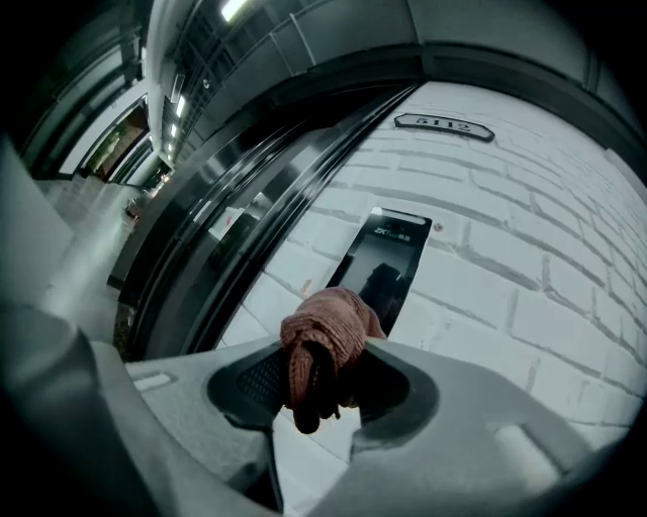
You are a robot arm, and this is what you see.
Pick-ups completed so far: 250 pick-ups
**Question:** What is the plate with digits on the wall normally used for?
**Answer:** Identifying a room

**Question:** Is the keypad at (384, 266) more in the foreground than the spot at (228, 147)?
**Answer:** Yes

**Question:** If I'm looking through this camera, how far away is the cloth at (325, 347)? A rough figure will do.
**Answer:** That's 71 mm.

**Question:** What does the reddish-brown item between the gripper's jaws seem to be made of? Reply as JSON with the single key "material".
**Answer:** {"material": "fabric"}

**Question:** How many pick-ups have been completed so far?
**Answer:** 250 pick-ups have been completed so far.

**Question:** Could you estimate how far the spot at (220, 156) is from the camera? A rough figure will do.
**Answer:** 1531 mm.

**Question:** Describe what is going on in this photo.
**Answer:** A gripper is holding a bunched-up reddish-brown item in front of a pale wall with a dark, glossy panel mounted on it. A numbered plate is fixed higher up on the wall, and there is a dark-framed doorway to the left. Beyond it, a long corridor with ceiling lights stretches away.

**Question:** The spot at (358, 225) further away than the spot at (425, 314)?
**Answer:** Yes

